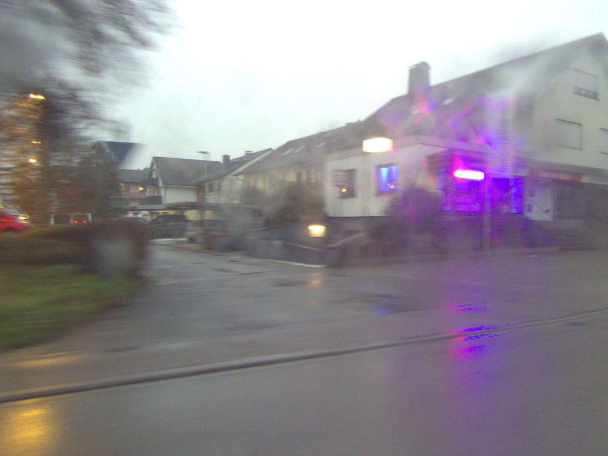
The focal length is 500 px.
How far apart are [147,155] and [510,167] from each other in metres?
12.4

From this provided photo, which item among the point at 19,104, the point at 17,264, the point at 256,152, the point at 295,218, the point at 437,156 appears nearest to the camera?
the point at 19,104

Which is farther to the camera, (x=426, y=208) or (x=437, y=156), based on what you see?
(x=437, y=156)

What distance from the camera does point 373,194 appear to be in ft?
73.4

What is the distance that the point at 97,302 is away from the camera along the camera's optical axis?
824 centimetres

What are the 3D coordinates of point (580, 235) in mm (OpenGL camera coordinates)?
(13070, -315, -22484)

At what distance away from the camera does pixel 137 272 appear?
11289 mm

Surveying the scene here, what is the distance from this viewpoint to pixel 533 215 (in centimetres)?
2229

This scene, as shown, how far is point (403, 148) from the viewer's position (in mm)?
20555

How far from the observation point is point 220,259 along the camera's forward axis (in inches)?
628

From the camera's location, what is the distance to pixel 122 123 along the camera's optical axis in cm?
1095

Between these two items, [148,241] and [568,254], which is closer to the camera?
[148,241]

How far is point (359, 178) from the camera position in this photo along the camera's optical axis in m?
23.3

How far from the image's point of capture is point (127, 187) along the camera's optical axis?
441 inches

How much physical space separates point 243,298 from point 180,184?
73.1m

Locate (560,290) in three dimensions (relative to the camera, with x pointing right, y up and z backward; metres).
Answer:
(5.48, -1.29, -10.20)

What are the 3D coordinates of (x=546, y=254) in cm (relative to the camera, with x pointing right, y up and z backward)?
(904, -95, -1781)

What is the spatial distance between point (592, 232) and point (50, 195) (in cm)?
2626

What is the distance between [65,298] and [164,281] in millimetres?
2920

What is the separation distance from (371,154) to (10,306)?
57.6ft

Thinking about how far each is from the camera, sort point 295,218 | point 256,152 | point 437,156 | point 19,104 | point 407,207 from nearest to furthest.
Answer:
1. point 19,104
2. point 407,207
3. point 437,156
4. point 295,218
5. point 256,152

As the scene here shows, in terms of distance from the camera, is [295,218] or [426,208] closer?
[426,208]

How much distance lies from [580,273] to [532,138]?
12.8 metres
